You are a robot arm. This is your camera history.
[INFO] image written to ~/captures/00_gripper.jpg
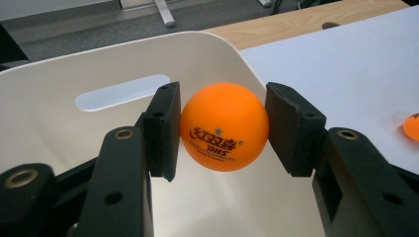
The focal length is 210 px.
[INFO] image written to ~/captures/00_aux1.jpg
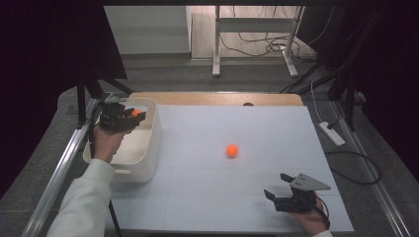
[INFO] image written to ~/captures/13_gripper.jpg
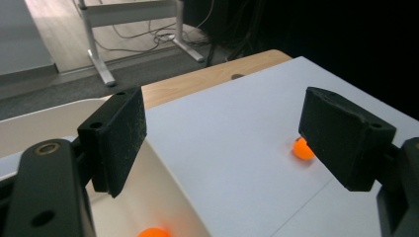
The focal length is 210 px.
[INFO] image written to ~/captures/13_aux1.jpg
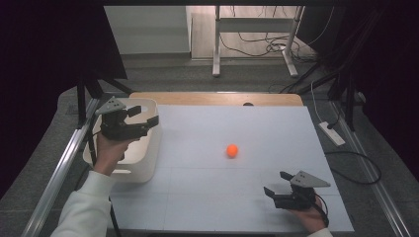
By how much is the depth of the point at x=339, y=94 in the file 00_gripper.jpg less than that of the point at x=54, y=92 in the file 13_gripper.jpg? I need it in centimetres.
106.1 centimetres
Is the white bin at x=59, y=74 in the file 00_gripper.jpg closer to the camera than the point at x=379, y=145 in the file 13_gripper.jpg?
No
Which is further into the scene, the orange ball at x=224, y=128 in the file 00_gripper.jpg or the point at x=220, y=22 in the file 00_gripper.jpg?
The point at x=220, y=22 in the file 00_gripper.jpg
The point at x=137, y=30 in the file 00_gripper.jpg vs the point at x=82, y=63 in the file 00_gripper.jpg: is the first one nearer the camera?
No
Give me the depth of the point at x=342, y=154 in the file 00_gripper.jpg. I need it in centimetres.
6.6 centimetres
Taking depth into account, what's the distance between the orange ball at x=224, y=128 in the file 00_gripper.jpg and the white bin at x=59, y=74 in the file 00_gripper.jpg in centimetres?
13.5 centimetres
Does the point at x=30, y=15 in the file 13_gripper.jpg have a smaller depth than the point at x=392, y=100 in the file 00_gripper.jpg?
No
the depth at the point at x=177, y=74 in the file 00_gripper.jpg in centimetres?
19.5 centimetres
